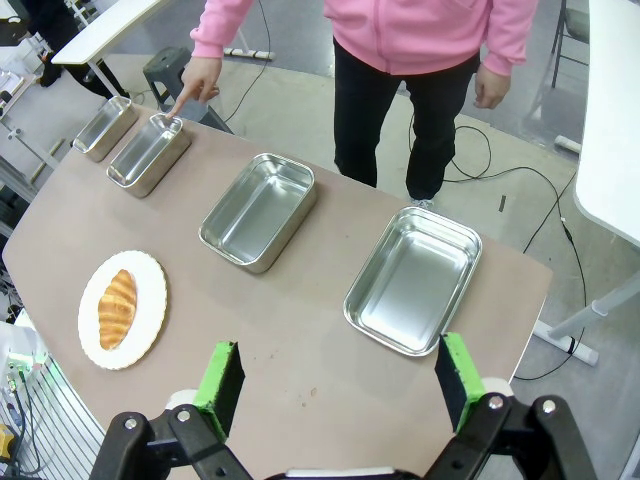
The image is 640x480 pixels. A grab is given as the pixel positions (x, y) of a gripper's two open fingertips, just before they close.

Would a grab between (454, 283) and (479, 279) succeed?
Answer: Yes

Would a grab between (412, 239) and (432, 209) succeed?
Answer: Yes

